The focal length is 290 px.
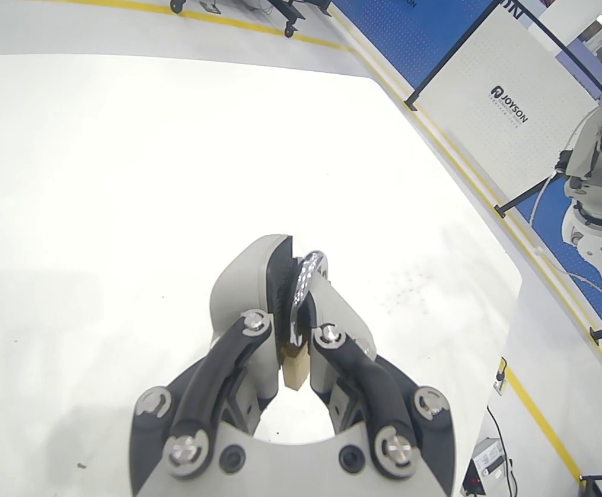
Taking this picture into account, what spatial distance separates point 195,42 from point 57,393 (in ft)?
6.527

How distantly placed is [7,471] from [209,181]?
25.5 cm

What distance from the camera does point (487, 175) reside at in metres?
2.594

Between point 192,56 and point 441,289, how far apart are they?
177.0 cm

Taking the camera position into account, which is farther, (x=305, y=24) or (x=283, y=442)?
(x=305, y=24)

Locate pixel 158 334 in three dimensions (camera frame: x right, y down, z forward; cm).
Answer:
(-10.4, 6.3, 20.0)

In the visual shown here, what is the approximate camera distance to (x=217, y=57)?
165.7 cm

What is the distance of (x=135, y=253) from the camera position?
8.61 inches

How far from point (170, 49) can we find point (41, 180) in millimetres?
1694

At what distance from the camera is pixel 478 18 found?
7.231ft

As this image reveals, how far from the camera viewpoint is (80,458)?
148 millimetres

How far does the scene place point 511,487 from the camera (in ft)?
3.821

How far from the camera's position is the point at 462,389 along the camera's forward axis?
1.136 ft

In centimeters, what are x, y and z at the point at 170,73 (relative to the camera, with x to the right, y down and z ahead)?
(-15.4, -20.7, 33.4)

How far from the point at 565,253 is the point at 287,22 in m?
2.995

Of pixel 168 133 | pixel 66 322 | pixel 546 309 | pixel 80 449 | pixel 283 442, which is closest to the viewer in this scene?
pixel 80 449

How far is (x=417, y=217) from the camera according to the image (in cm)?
47.9

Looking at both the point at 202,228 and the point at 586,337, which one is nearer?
the point at 202,228

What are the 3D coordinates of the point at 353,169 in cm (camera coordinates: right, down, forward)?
(8.1, -12.1, 44.5)

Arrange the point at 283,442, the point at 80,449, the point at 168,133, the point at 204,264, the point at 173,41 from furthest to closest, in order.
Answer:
the point at 173,41 > the point at 168,133 > the point at 204,264 > the point at 283,442 > the point at 80,449

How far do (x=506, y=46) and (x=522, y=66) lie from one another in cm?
19.5

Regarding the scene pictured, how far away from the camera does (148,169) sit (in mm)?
259

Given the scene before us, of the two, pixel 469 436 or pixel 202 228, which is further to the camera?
pixel 469 436
